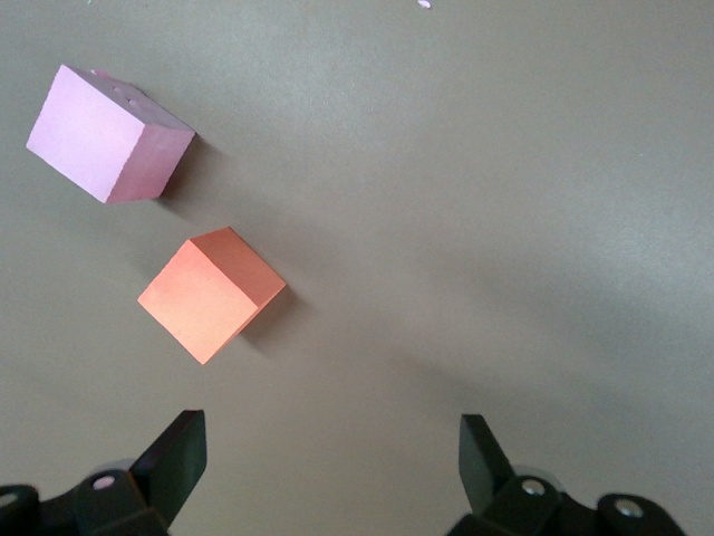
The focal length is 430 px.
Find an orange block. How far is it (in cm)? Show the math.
Position in the image: (209, 296)
Opposite edges: (168, 331), (250, 249)
Apparent size = √((250 - 168)² + (331 - 249)²) = 116 px
Physical size ≈ 8.0 cm
Distance = focal length · physical size / apparent size = 430 · 8.0 / 116 = 29.7 cm
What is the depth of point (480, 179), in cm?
29.2
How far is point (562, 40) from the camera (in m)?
0.266
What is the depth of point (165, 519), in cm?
12.4
